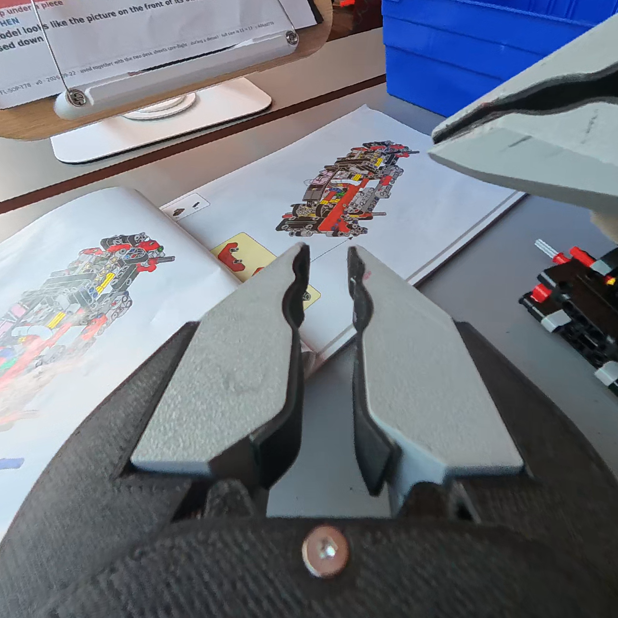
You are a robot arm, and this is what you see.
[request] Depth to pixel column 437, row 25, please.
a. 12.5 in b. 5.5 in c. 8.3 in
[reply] a
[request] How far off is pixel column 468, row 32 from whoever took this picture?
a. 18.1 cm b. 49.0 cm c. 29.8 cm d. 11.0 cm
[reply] c
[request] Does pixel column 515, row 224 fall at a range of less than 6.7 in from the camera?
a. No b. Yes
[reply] a
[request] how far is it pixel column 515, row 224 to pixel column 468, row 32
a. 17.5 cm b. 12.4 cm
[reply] a
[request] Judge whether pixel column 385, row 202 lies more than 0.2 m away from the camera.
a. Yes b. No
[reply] a
